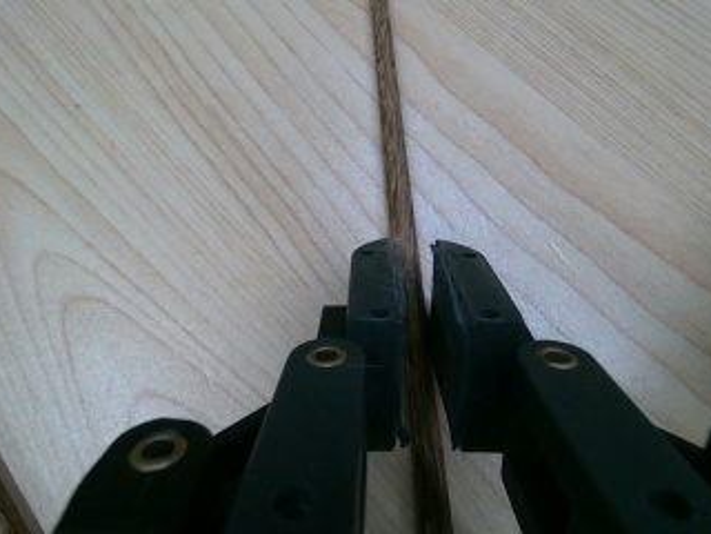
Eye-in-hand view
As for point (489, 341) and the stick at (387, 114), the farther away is the stick at (387, 114).
